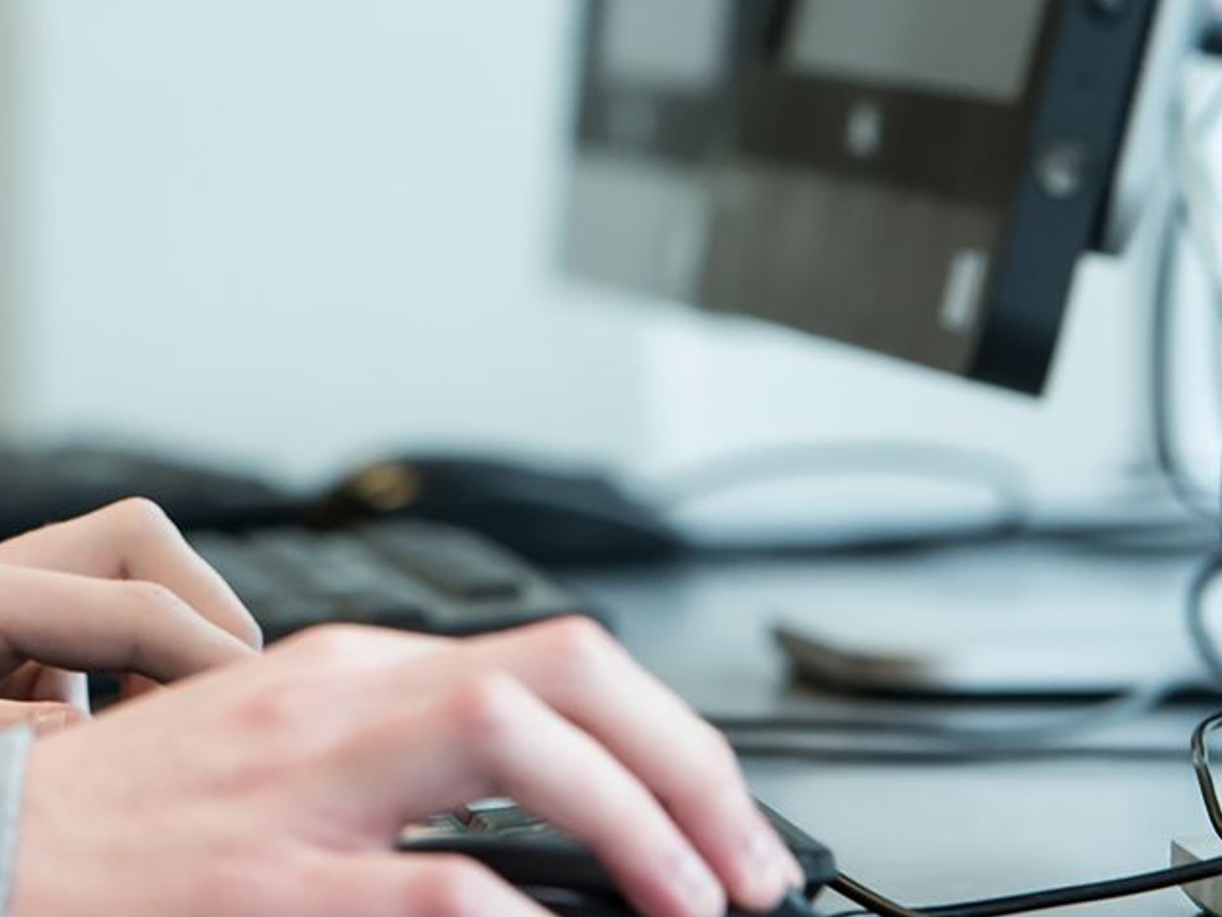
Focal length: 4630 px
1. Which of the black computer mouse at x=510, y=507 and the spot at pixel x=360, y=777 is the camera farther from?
the black computer mouse at x=510, y=507
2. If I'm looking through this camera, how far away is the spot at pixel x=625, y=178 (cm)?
roughly 173.7 centimeters
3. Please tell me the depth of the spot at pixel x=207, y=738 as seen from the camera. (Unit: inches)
roughly 32.5 inches
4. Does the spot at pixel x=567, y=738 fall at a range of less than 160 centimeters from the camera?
yes
